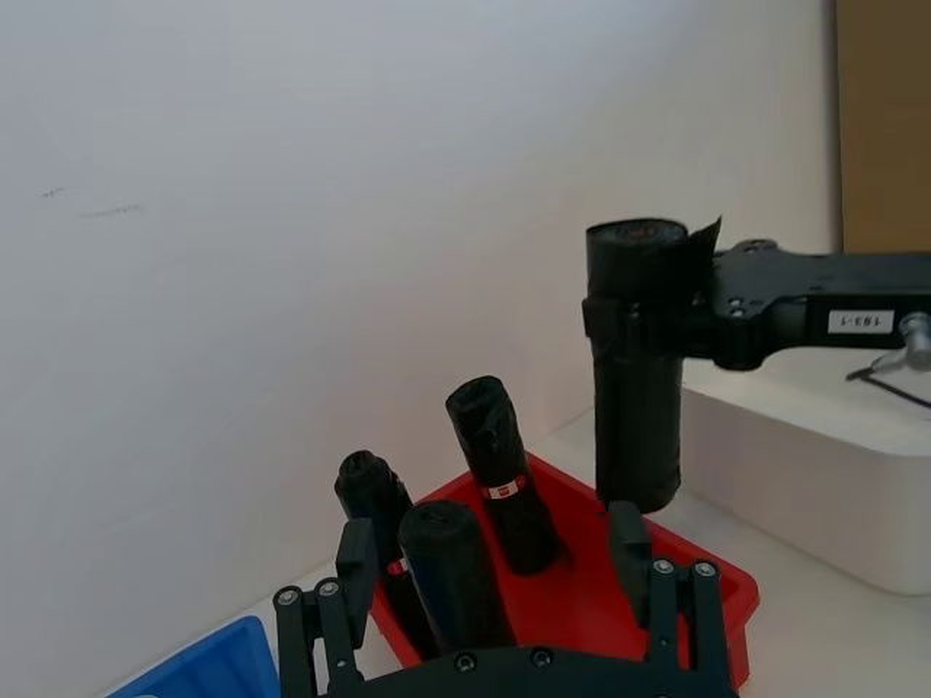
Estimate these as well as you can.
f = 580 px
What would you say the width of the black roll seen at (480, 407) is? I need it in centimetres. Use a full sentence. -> The real width of the black roll seen at (480, 407) is roughly 3.9 centimetres.
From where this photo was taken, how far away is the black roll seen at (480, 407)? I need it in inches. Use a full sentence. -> Looking through the camera, the black roll seen at (480, 407) is about 15.5 inches away.
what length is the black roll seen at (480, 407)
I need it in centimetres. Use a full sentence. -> In real life, the black roll seen at (480, 407) is about 16.1 centimetres long.
